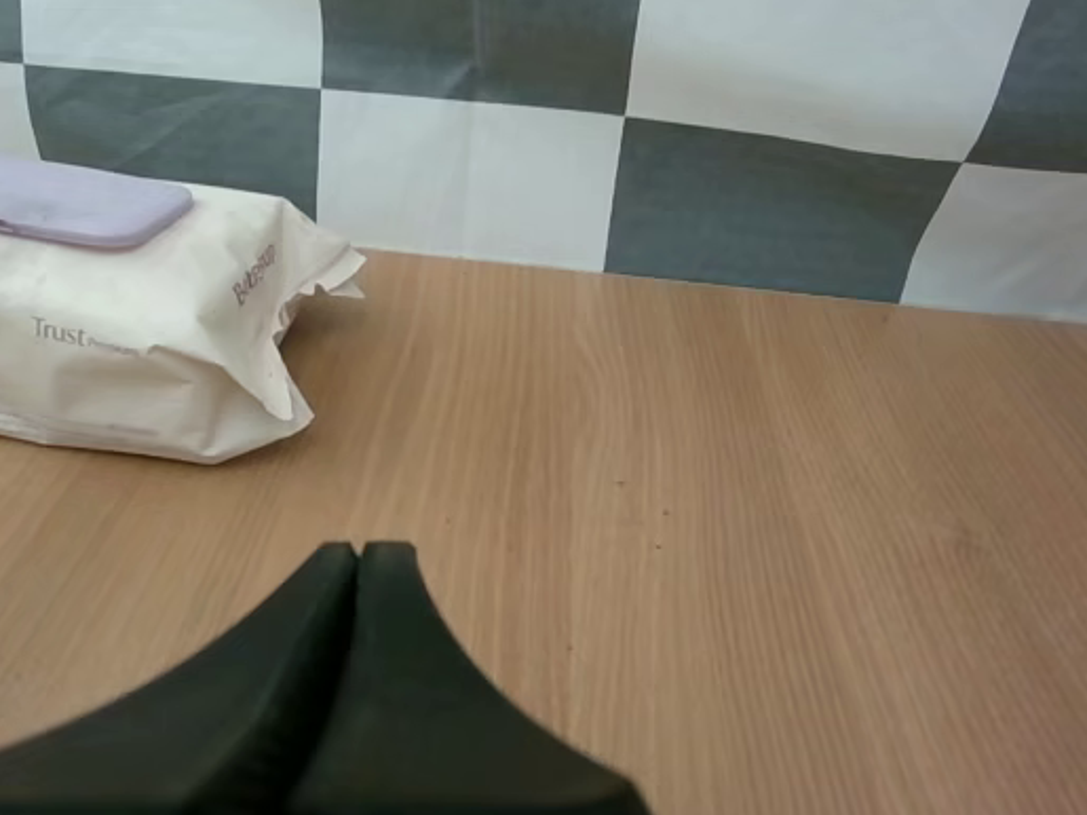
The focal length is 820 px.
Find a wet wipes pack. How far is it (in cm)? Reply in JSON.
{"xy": [87, 315], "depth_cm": 26.7}
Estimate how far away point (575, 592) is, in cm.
25.9
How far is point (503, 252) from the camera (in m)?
0.440
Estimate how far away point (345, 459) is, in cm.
30.7
